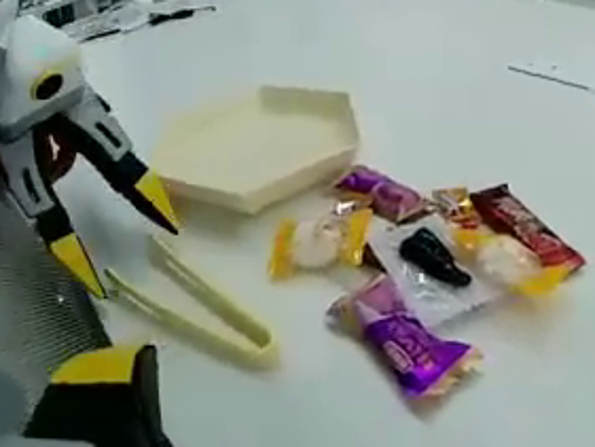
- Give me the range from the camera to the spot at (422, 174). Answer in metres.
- It's 0.367m away.
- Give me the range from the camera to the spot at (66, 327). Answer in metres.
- It's 0.289m away.
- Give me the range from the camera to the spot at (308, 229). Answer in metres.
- It's 0.297m away.
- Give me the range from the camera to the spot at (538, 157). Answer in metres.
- It's 0.357m away.
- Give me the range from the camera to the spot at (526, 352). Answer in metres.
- It's 0.213m away.
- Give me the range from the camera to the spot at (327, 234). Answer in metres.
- It's 0.291m away.
